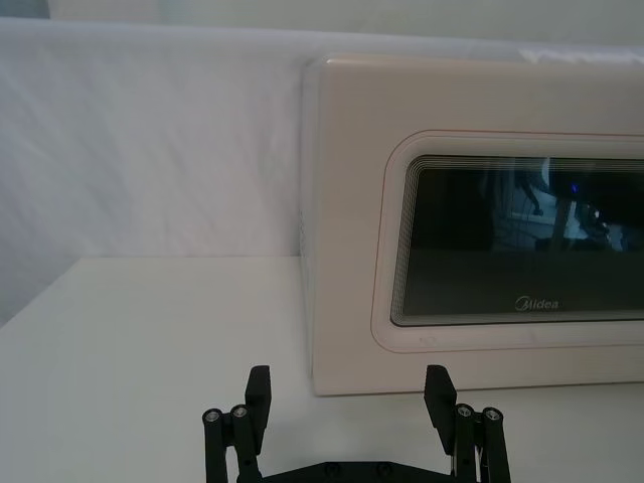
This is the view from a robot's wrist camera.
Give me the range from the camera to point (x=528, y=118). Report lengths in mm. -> approx. 233 millimetres
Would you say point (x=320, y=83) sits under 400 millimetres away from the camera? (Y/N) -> Y
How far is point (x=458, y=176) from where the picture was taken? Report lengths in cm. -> approx. 24.7 centimetres
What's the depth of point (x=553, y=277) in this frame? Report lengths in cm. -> approx. 28.7 centimetres
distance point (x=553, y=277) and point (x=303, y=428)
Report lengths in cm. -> approx. 21.0 centimetres
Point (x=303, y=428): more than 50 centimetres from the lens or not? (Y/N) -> N
